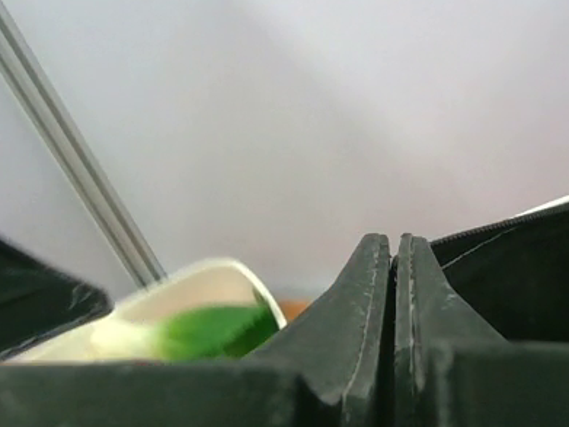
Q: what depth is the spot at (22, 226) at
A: Close to 81.5 cm.
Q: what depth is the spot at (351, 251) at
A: Close to 75.3 cm.
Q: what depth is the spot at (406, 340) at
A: Close to 8.4 cm.
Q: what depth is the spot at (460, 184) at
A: Close to 61.6 cm.
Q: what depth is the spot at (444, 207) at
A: Close to 64.6 cm.
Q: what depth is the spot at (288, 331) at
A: Close to 9.1 cm.
